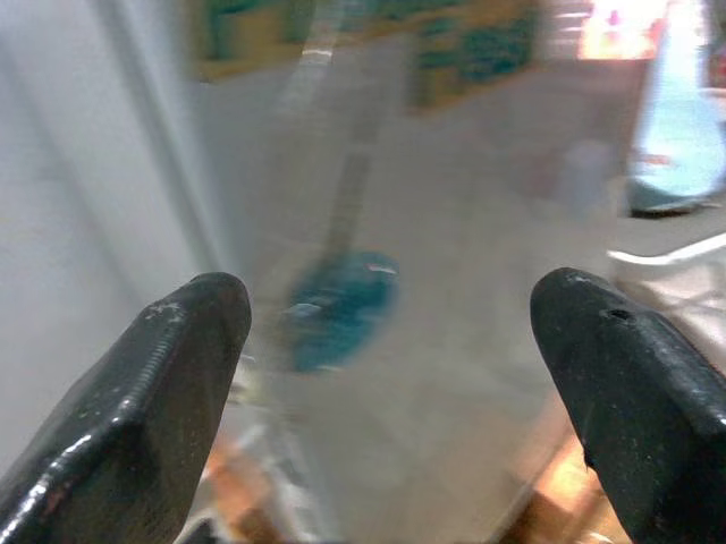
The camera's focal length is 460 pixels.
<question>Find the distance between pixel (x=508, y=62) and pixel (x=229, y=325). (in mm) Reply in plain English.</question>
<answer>The direct distance between pixel (x=508, y=62) and pixel (x=229, y=325) works out to 250 millimetres.</answer>
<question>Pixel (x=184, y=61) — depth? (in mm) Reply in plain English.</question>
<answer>Along the camera's viewing axis, pixel (x=184, y=61) is 158 millimetres out.</answer>
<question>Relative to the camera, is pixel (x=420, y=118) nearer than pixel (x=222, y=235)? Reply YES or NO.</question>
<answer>NO</answer>
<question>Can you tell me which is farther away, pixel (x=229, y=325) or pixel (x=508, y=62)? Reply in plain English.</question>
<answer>Seen from the camera, of pixel (x=229, y=325) and pixel (x=508, y=62) the further one is pixel (x=508, y=62).</answer>
